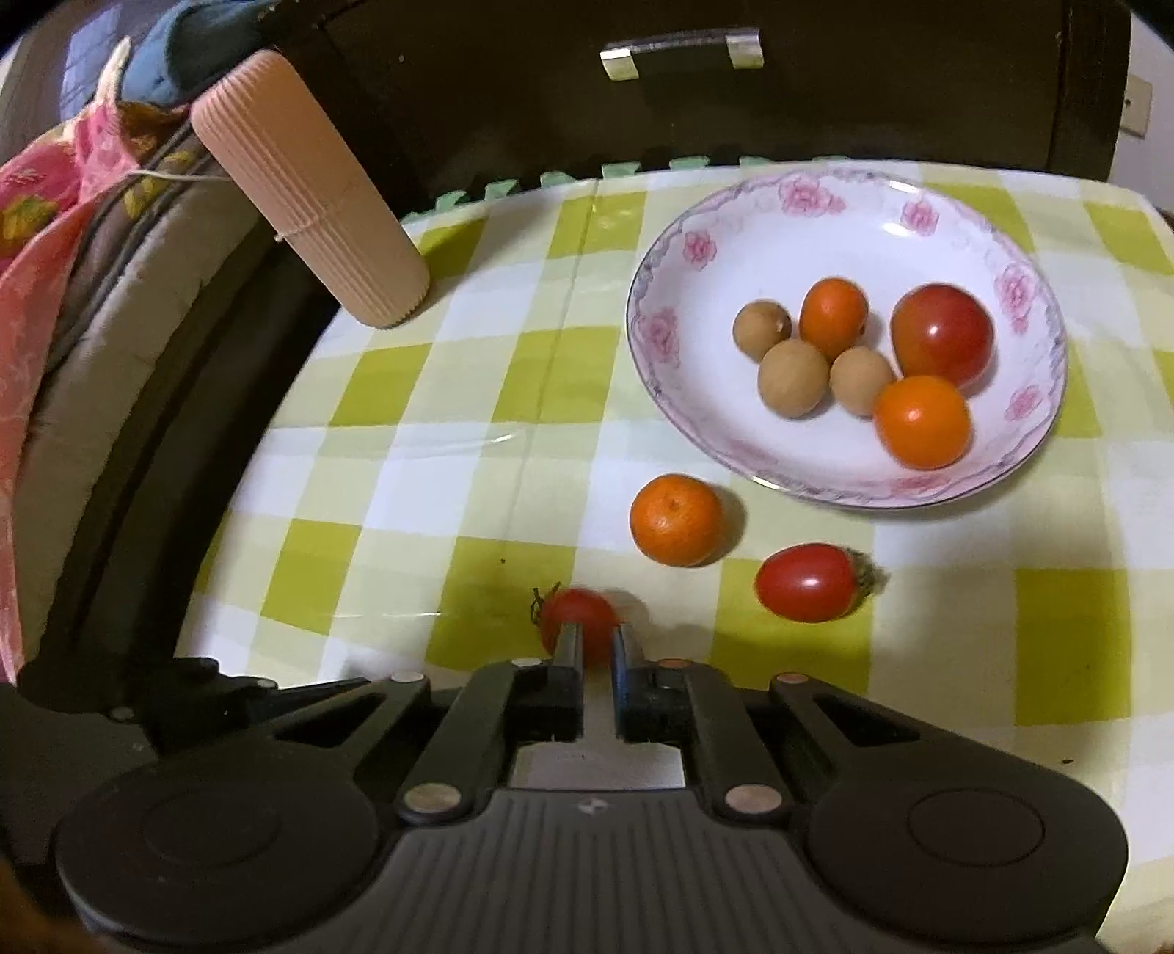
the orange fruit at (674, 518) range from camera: 17.9 cm
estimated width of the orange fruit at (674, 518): 3.2 cm
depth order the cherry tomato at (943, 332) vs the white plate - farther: the white plate
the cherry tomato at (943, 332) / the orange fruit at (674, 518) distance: 11.6 cm
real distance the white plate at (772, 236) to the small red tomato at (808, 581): 17.1 cm
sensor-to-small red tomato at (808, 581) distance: 15.9 cm
